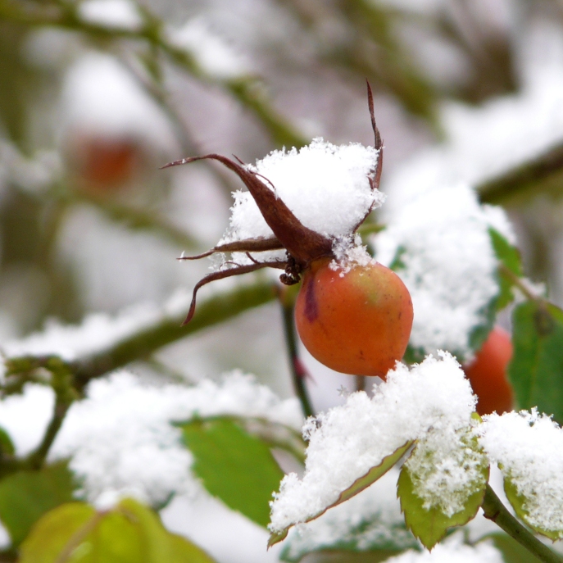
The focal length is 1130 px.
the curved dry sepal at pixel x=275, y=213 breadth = 0.4 cm
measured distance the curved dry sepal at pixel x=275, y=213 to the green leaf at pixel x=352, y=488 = 3.9 cm
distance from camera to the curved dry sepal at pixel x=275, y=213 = 15.6 cm
